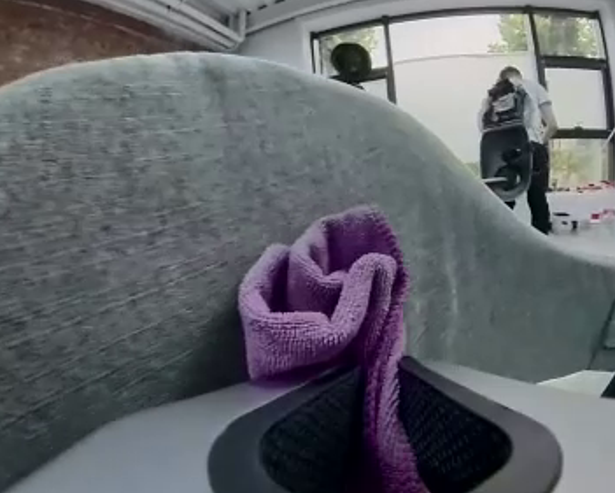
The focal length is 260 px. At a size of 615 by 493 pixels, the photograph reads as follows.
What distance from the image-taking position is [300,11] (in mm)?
2371

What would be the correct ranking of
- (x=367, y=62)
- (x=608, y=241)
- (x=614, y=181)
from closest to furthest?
(x=367, y=62) → (x=608, y=241) → (x=614, y=181)

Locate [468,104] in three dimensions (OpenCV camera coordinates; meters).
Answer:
(1.661, -1.534, 2.240)

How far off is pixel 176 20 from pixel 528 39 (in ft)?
11.952

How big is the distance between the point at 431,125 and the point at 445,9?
1381mm

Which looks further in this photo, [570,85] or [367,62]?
[570,85]

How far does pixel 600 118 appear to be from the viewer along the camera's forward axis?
1.577m

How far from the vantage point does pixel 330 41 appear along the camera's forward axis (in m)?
2.695

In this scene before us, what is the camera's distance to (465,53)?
209.1 centimetres

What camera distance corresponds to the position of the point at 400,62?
2419 mm

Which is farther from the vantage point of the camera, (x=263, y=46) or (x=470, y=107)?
(x=263, y=46)

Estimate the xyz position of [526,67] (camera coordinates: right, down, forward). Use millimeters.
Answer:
(2230, -1930, 1826)

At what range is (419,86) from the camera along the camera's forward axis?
7.914ft

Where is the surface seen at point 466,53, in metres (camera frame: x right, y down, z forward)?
(1.618, -2.106, 2.083)

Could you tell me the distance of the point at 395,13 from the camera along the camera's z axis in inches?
86.61

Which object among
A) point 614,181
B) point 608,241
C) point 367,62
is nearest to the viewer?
point 367,62

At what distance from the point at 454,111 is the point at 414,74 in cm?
61.8

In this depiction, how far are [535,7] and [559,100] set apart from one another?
3.719 feet

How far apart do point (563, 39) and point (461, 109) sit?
1.520 m

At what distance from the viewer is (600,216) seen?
4.953 feet

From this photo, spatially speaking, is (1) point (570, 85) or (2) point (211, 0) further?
(2) point (211, 0)

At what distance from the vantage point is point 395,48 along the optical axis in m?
2.395

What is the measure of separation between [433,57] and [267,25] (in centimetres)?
198.9
